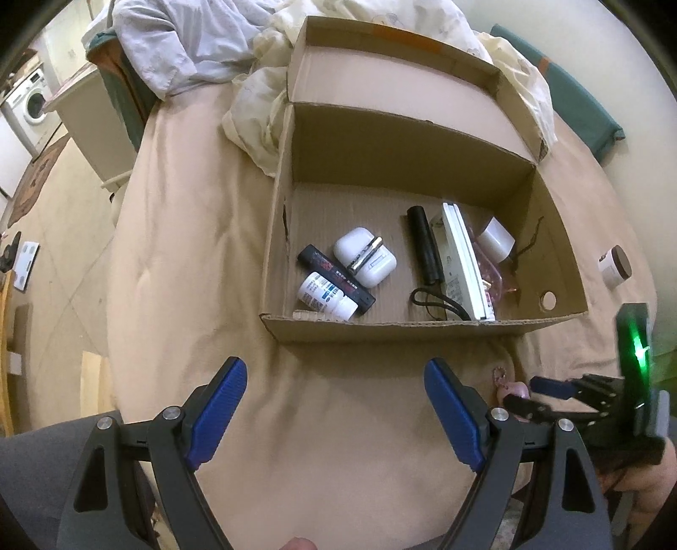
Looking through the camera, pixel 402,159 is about 236 mm away.
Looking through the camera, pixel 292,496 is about 163 mm away.
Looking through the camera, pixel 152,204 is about 239 mm away.
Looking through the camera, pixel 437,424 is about 199 mm away.
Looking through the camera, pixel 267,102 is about 251 mm away.
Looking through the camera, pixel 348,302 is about 209 mm away.
